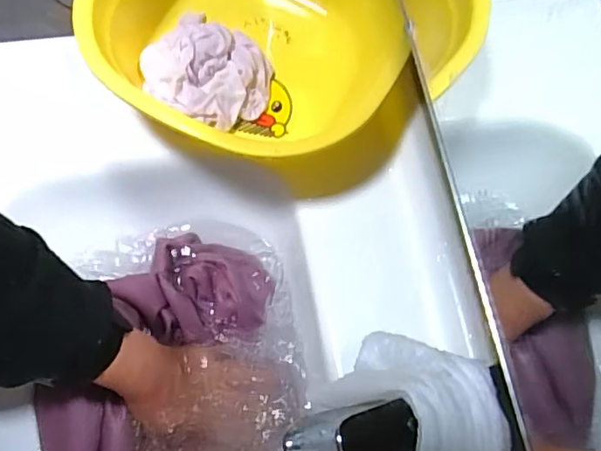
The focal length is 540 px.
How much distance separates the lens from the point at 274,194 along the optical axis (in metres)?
0.489

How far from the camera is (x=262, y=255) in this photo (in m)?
0.545

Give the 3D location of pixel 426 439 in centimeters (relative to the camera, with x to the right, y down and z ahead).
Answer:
(5.8, 9.9, 25.2)

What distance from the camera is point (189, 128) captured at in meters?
0.399

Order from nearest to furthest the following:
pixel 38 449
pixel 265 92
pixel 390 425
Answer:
pixel 390 425, pixel 38 449, pixel 265 92

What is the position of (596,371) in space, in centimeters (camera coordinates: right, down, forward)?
(27.3, 13.6, 51.6)

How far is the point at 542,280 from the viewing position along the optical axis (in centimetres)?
44.1

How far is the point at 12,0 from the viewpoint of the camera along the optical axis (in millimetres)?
1453

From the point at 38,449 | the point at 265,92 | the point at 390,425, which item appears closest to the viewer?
the point at 390,425

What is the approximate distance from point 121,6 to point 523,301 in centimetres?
42.4

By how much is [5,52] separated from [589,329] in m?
0.610

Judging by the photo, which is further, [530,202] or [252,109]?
[530,202]

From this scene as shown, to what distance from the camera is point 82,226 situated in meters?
0.516

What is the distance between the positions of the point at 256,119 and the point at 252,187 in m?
0.065

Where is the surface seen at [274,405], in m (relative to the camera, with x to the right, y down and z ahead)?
(-0.024, 0.164, 0.487)

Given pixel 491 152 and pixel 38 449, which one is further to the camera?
pixel 491 152

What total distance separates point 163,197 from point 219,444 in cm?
23.1

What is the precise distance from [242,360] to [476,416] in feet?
0.929

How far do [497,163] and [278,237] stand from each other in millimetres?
225

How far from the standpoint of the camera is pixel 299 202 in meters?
0.486

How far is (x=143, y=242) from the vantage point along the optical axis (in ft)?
1.749

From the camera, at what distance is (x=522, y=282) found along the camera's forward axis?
0.450m
